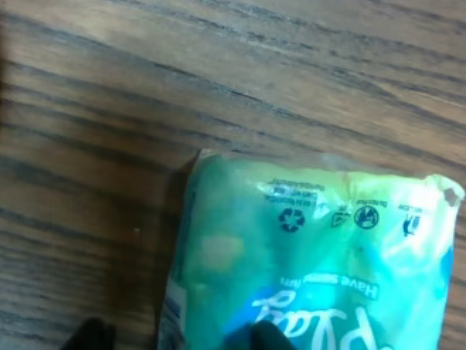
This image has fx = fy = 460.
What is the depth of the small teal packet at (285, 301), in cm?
9.4
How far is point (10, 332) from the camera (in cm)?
10.4
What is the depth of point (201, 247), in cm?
8.9
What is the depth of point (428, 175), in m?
0.111
